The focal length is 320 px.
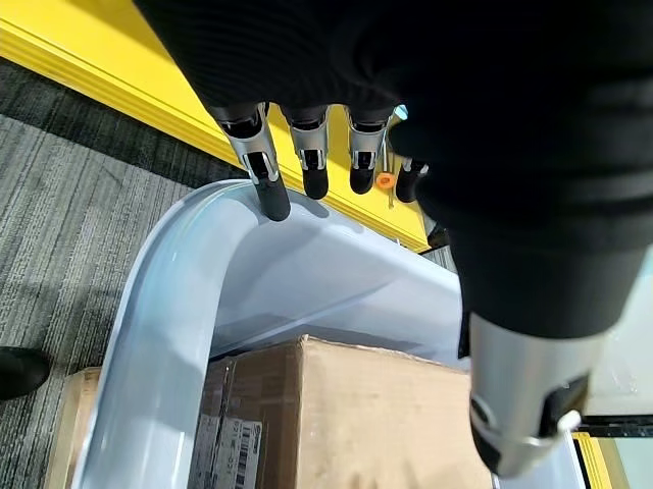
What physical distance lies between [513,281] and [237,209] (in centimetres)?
13.0

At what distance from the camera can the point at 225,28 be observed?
63 millimetres

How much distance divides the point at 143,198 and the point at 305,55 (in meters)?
0.788

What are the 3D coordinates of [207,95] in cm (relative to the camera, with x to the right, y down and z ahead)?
(-3.4, -4.5, 8.7)

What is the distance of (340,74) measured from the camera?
69mm

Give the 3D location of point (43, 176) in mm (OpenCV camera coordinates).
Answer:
(-529, -157, 581)

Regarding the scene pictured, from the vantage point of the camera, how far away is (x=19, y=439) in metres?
0.466

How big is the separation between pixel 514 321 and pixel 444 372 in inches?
11.74

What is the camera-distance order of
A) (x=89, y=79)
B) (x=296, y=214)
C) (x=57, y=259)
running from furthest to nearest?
1. (x=57, y=259)
2. (x=89, y=79)
3. (x=296, y=214)

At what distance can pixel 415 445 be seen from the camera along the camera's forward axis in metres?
0.271

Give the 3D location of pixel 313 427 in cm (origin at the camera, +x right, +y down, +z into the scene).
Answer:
(-1.3, 10.9, 21.1)

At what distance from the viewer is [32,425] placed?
1.566 feet

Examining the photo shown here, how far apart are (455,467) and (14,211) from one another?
0.744m

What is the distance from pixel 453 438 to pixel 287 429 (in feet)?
0.606

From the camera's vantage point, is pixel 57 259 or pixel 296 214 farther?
pixel 57 259

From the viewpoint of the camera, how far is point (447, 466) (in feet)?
0.952

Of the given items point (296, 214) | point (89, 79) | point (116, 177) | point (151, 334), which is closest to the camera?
point (151, 334)

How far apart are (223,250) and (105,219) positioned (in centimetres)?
64.9

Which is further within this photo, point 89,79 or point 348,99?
point 89,79

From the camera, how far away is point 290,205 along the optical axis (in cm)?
16.7

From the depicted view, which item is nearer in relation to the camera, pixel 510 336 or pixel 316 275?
pixel 510 336

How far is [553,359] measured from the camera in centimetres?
5.9

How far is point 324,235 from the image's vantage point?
186 millimetres
